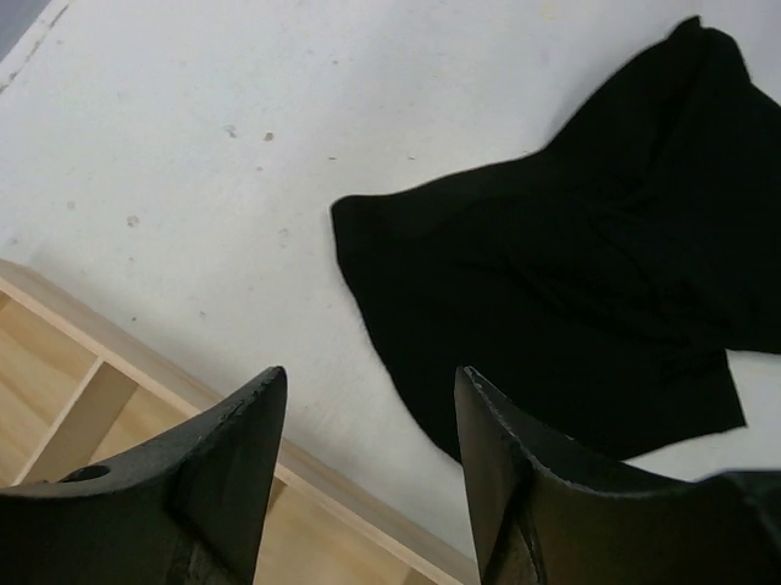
Q1. If this image were projected onto a see-through screen, is the cloth at [592, 271] on the left or right for viewers behind the screen?
A1. left

Q2. To centre the light wooden grid tray at [86, 393] in the next shot, should the wrist yaw left or right?
A2. left

